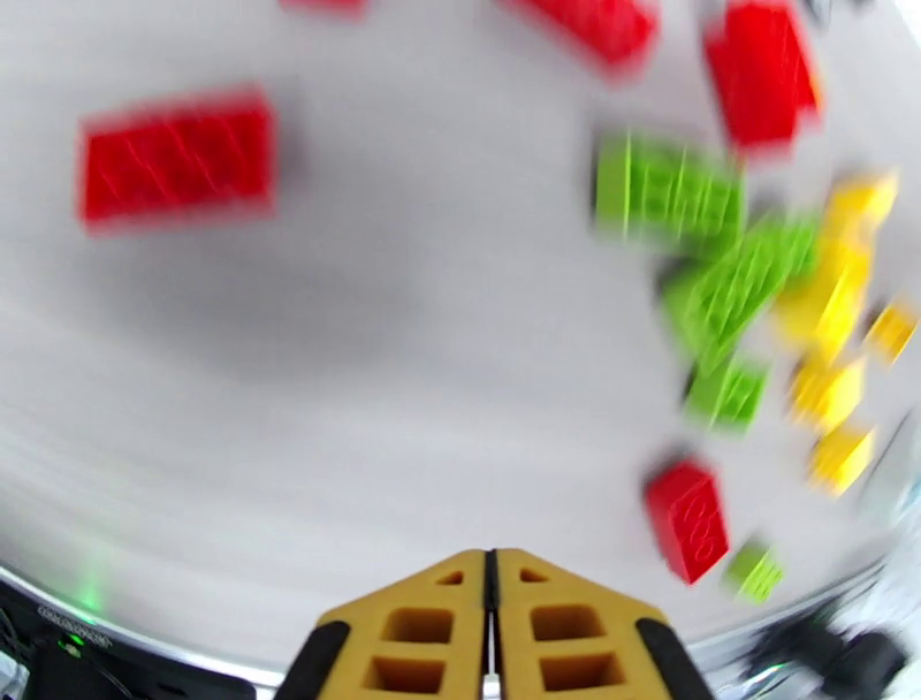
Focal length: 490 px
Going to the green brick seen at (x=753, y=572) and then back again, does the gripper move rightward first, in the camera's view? Yes
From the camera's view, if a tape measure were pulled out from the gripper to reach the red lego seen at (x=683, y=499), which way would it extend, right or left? Right
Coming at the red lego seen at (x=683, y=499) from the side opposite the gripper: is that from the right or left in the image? Right
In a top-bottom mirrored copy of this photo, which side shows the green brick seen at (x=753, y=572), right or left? Right
